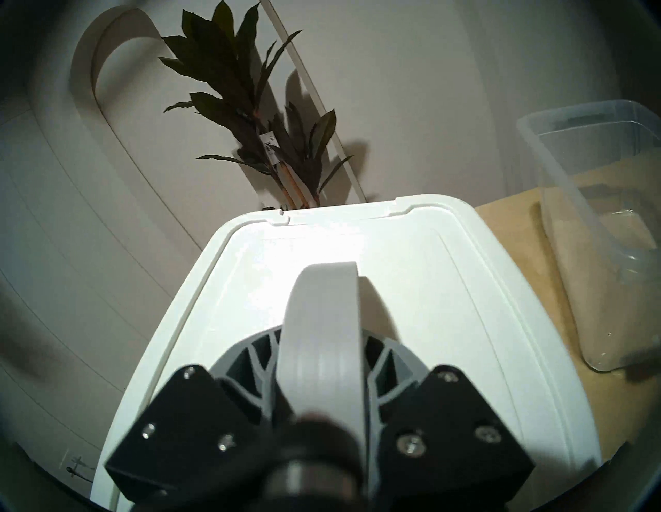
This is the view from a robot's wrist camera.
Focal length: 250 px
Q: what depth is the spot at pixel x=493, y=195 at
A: Approximately 139cm
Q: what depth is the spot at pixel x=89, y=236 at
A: Approximately 153cm
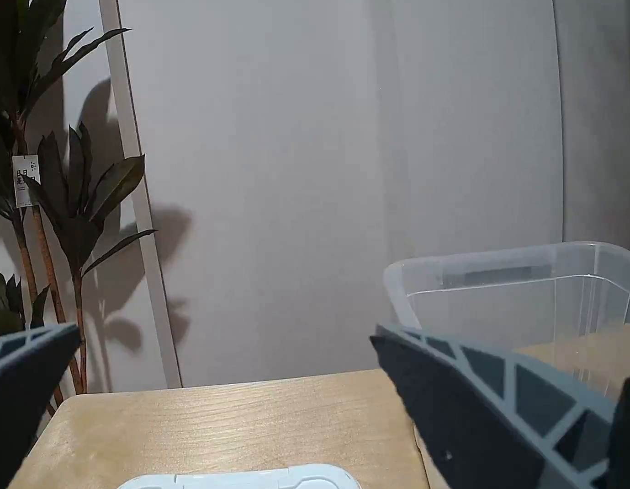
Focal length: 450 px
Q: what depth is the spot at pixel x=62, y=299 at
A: Approximately 118cm
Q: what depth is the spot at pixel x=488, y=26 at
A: Approximately 125cm
